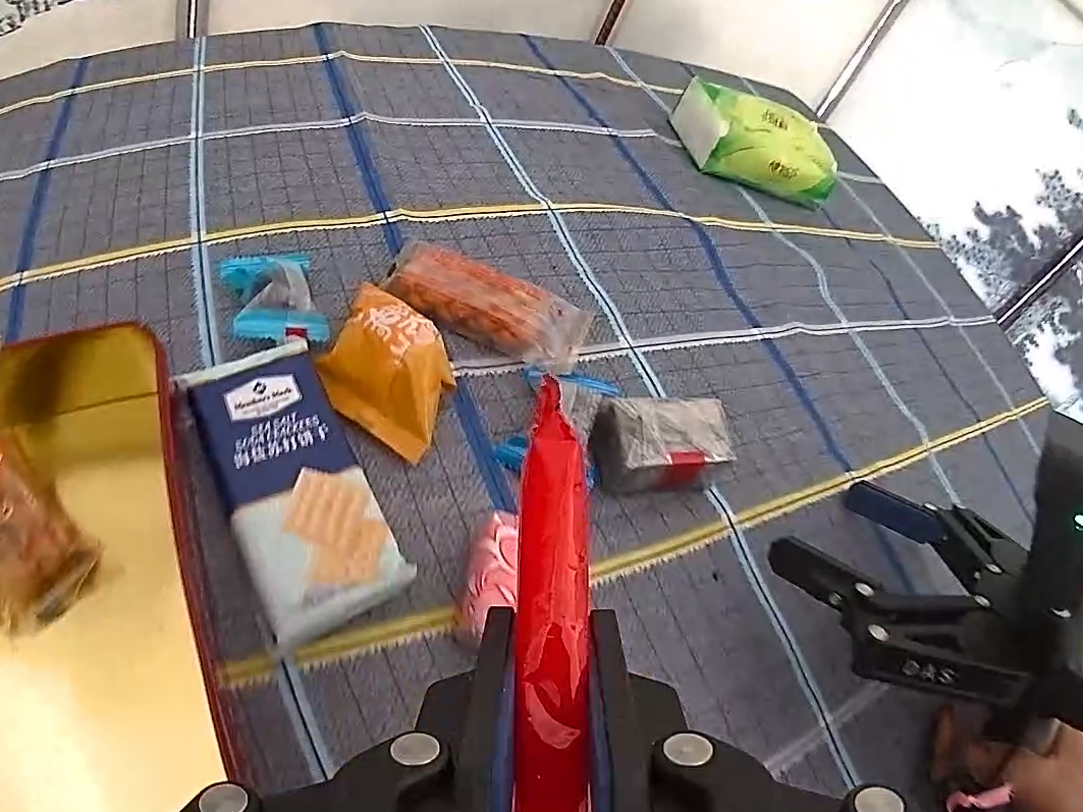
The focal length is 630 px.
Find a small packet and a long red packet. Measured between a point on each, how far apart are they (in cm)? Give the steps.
Small packet: pixel (498, 311), depth ≈ 28.0 cm
Long red packet: pixel (549, 629), depth ≈ 10.1 cm
Gap in the image plane ≈ 10.2 cm
Depth gap = 28.0 - 10.1 = 17.9 cm
Straight-line distance = sqrt(gap in the image plane^2 + depth gap^2) = sqrt(10.2^2 + 17.9^2) = 20.6 cm
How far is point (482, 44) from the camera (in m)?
0.475
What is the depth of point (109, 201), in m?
0.263
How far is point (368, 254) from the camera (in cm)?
30.0
